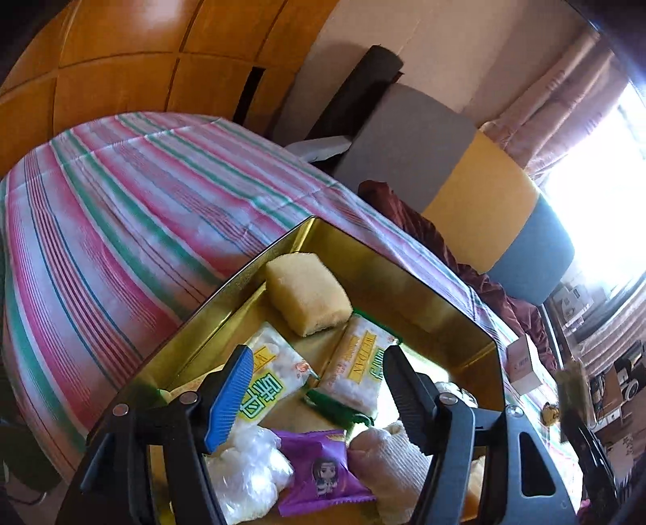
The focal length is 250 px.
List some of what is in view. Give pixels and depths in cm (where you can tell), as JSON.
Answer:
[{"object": "yellow sponge", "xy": [306, 298], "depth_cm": 19.4}, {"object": "purple wrapper", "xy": [323, 473], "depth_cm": 10.3}, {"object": "white box", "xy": [525, 363]}, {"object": "gold tin box", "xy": [403, 292], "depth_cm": 26.2}, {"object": "small yellow toy", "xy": [549, 413]}]

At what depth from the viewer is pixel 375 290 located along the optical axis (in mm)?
273

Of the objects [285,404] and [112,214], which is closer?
[285,404]

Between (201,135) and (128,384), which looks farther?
(201,135)

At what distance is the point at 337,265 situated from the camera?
27.3cm

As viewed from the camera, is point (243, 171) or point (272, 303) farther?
point (243, 171)

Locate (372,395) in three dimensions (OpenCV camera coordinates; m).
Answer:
(0.042, 0.086, 0.170)

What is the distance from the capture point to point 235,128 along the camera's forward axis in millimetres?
467

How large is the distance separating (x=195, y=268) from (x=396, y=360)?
18.8 cm

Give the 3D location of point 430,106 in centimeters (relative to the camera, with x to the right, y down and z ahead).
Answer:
(43.2, -67.0, 70.5)

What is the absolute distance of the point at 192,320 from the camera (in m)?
0.13

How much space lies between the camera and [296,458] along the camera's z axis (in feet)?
0.37

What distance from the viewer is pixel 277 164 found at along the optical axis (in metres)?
0.41

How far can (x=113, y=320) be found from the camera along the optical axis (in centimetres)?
14.1

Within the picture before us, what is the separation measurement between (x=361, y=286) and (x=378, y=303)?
2.7cm

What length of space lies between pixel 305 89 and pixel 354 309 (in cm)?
125.9

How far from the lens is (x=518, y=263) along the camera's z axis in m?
0.79

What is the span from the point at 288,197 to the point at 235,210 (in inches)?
3.82
